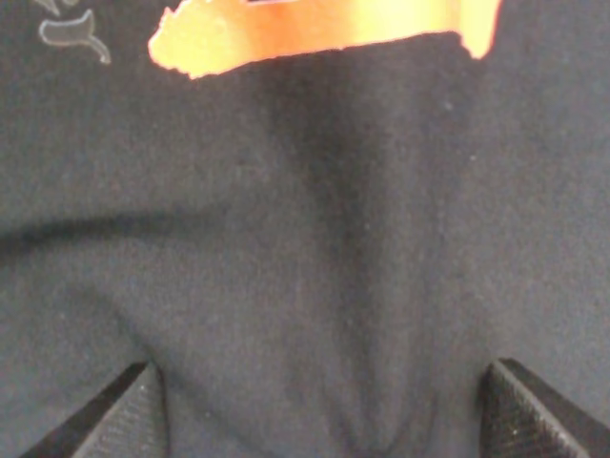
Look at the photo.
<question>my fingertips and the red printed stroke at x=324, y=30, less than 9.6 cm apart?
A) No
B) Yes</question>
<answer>B</answer>
